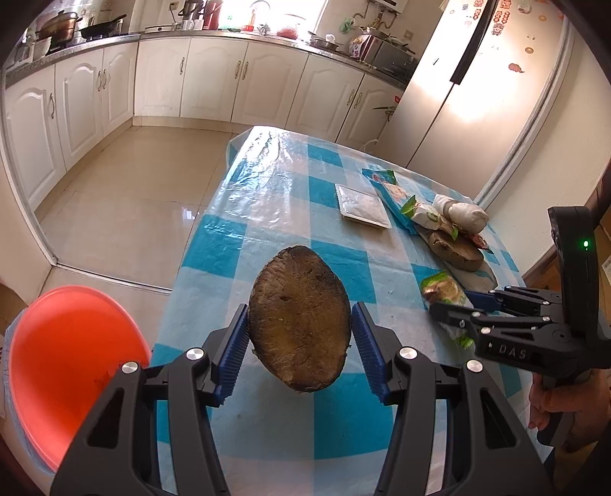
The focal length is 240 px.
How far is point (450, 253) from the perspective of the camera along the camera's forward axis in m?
0.227

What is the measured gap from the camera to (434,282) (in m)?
0.197

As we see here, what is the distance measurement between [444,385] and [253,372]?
9.7cm

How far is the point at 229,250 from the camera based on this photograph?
16.7 centimetres

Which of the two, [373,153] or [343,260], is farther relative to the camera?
[373,153]

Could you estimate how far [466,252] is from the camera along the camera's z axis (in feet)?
0.767

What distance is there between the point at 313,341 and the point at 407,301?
118 mm

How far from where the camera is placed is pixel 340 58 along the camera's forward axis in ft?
3.793

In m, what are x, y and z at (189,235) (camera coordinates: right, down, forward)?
(-0.461, -0.057, 0.873)

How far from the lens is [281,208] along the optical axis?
0.219 meters

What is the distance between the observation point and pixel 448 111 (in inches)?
28.60

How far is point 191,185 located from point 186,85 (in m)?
0.855

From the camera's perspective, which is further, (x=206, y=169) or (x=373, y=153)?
(x=373, y=153)

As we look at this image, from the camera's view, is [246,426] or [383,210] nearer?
[246,426]

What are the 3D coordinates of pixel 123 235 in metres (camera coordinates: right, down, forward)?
(-0.737, -0.057, 0.754)

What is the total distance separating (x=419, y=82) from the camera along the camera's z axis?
90.6cm

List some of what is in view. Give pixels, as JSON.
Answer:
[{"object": "orange trash bin", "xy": [65, 366]}, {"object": "fridge", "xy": [477, 95]}]

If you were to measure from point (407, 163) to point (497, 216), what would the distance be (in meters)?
0.677
